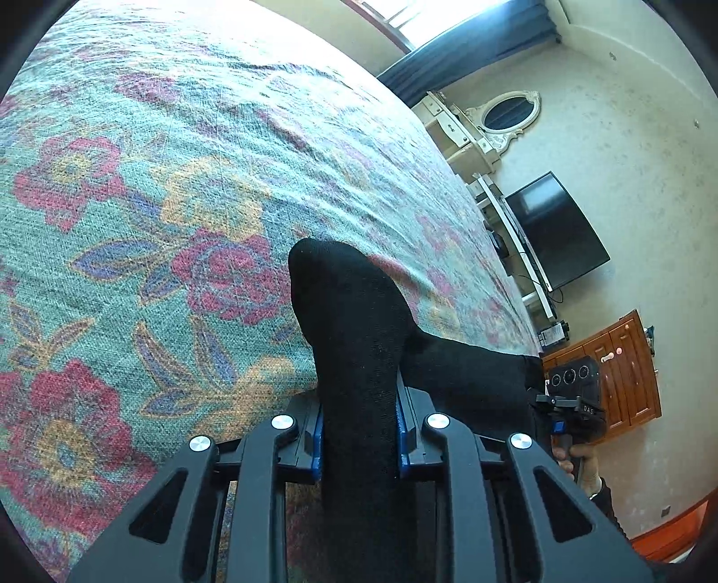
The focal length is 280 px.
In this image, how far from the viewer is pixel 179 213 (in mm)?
115

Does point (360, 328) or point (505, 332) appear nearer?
point (360, 328)

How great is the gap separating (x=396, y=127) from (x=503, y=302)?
0.546 meters

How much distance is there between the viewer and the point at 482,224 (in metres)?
0.941

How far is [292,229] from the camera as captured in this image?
0.577 ft

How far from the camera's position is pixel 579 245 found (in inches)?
53.68

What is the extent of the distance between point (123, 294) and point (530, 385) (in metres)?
0.332

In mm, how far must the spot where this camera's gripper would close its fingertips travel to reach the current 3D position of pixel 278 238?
93

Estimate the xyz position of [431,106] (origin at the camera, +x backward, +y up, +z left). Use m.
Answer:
(-2.254, 2.001, -0.741)

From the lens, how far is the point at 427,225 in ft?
1.311

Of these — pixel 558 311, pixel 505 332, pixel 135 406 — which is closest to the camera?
pixel 135 406

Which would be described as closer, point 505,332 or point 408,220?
point 408,220

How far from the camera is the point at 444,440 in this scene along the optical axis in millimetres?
70

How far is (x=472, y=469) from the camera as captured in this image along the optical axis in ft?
0.185

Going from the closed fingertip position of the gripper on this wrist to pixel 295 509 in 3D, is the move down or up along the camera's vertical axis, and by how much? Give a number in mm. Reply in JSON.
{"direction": "down", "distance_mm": 58}

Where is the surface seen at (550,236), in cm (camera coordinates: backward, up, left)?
(-153.8, 44.1, -133.1)

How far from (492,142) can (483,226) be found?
192.4 cm

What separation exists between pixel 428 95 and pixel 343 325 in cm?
321.2

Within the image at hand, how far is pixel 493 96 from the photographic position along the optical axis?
84.59 inches

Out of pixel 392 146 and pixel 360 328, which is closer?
pixel 360 328

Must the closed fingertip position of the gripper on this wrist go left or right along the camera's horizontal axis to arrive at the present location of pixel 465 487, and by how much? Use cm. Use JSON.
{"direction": "right", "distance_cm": 2.6}

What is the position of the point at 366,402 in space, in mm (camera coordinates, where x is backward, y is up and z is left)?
(-89, -35, -2)

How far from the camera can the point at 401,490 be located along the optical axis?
7.8 centimetres

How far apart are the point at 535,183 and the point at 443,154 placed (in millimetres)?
854

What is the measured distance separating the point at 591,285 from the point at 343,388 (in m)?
2.132

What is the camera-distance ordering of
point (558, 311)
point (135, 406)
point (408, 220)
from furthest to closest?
point (558, 311)
point (408, 220)
point (135, 406)

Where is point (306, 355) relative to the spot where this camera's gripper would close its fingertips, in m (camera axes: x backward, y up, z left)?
(-0.011, 0.005, 0.027)
